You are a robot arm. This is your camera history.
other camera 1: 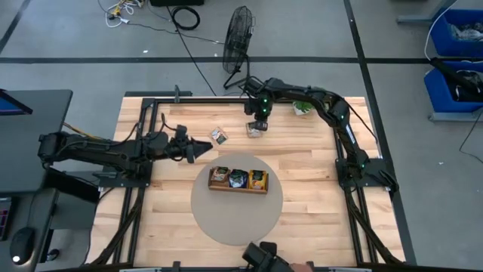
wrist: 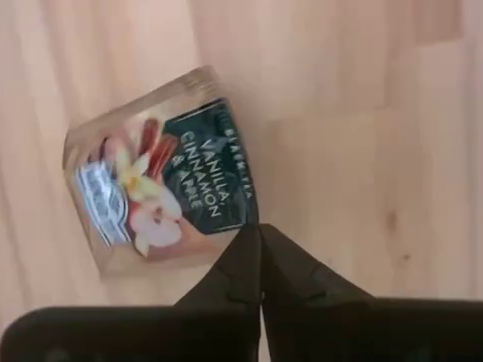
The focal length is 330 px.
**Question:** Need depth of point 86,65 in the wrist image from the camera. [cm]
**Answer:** 12.5 cm.

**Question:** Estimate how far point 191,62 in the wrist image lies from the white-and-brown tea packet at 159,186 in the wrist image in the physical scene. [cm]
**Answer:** 5.0 cm.

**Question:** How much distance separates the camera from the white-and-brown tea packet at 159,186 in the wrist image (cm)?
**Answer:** 11.1 cm.

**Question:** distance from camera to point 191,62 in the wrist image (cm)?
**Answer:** 12.4 cm.

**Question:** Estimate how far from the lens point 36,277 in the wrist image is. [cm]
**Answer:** 14.1 cm.

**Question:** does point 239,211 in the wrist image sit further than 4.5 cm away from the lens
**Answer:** Yes.

